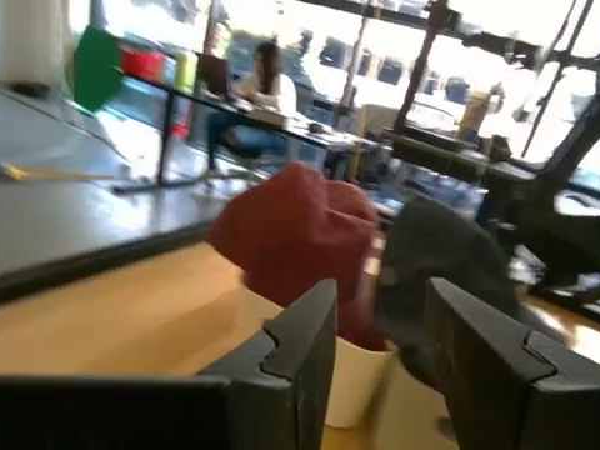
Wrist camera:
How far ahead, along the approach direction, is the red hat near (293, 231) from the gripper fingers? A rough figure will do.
approx. 20 centimeters
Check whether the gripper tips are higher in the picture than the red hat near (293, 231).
no
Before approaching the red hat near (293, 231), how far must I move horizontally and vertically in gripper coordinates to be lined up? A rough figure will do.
left: 5 centimeters, then down: 6 centimeters
